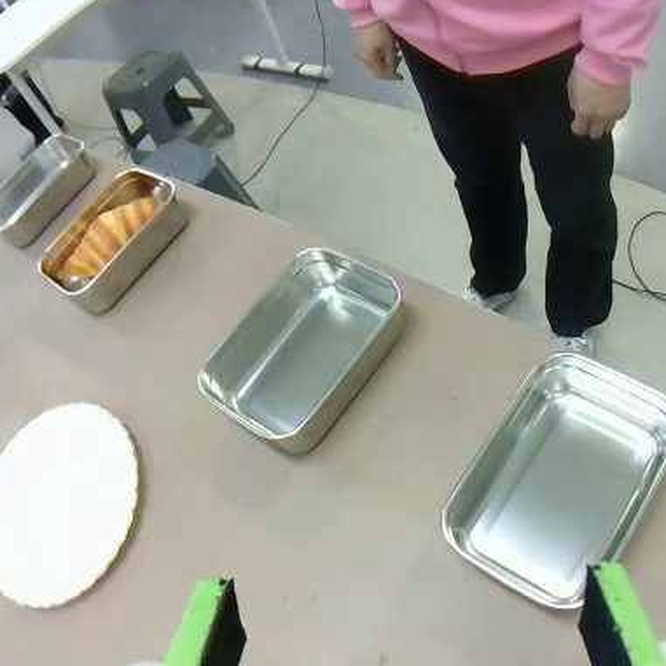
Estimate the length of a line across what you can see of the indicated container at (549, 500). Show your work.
True size ~ 13.6 cm
Edge pixels: (493, 431), (638, 523)
Apparent size = sqrt((638 - 493)**2 + (523 - 431)**2) = 172 px
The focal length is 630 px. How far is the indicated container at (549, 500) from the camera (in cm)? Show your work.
Depth = focal length * true size / apparent size = 630 * 13.6 / 172 = 49.8 cm
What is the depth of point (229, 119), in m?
2.331
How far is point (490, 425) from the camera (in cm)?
53.9
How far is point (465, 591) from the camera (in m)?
0.484
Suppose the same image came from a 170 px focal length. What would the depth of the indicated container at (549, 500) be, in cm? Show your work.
Depth = focal length * true size / apparent size = 170 * 13.6 / 172 = 13.4 cm
